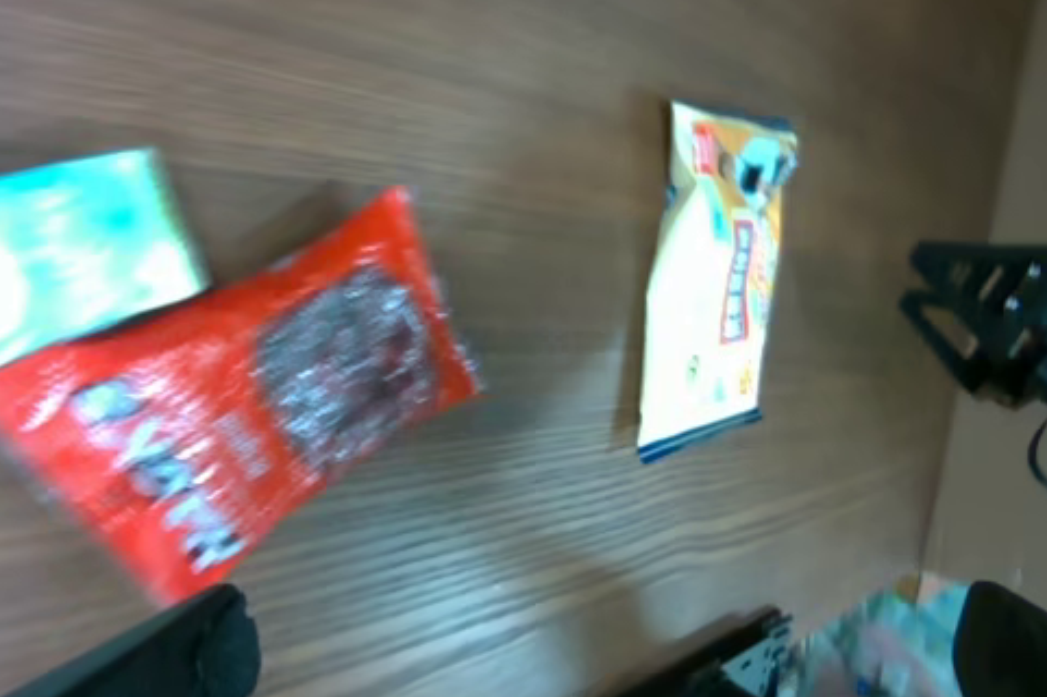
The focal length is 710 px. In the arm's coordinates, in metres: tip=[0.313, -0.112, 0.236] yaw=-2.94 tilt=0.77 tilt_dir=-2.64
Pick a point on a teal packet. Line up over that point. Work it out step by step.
Teal packet: pixel (40, 260)
Going straight down, the gripper lands at: (195, 351)
Offset right in the image ≈ -0.038 m
Offset up in the image ≈ 0.034 m
Image right, in the arm's axes = (cos(yaw), sin(yaw)) = (cos(-2.94), sin(-2.94)) = (-0.980, -0.200)
Image up, in the arm's axes = (-sin(yaw), cos(yaw)) = (0.200, -0.980)
Move = offset right * image right + offset up * image up = -0.038 * (-0.980, -0.200) + 0.034 * (0.200, -0.980) = (0.044, -0.026) m
Target = tip + move = (0.313, -0.112) + (0.044, -0.026) = (0.357, -0.138) m
Length of the move = sqrt(0.044^2 + (-0.026)^2) = 0.051 m
Already lined up (within 0.02 m)? 0.051 >= 0.02, so no
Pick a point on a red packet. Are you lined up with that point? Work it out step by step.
Red packet: pixel (236, 432)
Going straight down, the gripper lands at: (195, 351)
Offset right in the image ≈ 0.010 m
Offset up in the image ≈ -0.032 m
Image right, in the arm's axes = (cos(yaw), sin(yaw)) = (cos(-2.94), sin(-2.94)) = (-0.980, -0.200)
Image up, in the arm's axes = (-sin(yaw), cos(yaw)) = (0.200, -0.980)
Move = offset right * image right + offset up * image up = 0.010 * (-0.980, -0.200) + (-0.032) * (0.200, -0.980) = (-0.016, 0.029) m
Target = tip + move = (0.313, -0.112) + (-0.016, 0.029) = (0.297, -0.083) m
Length of the move = sqrt((-0.016)^2 + 0.029^2) = 0.033 m
Lined up (within 0.02 m)? 0.033 >= 0.02, so no
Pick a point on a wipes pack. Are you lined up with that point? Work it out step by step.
Wipes pack: pixel (719, 282)
Going straight down, the gripper lands at: (195, 351)
Offset right in the image ≈ 0.308 m
Offset up in the image ≈ -0.002 m
Image right, in the arm's axes = (cos(yaw), sin(yaw)) = (cos(-2.94), sin(-2.94)) = (-0.980, -0.200)
Image up, in the arm's axes = (-sin(yaw), cos(yaw)) = (0.200, -0.980)
Move = offset right * image right + offset up * image up = 0.308 * (-0.980, -0.200) + (-0.002) * (0.200, -0.980) = (-0.302, -0.060) m
Target = tip + move = (0.313, -0.112) + (-0.302, -0.060) = (0.011, -0.172) m
Length of the move = sqrt((-0.302)^2 + (-0.060)^2) = 0.308 m
Lined up (within 0.02 m)? 0.308 >= 0.02, so no
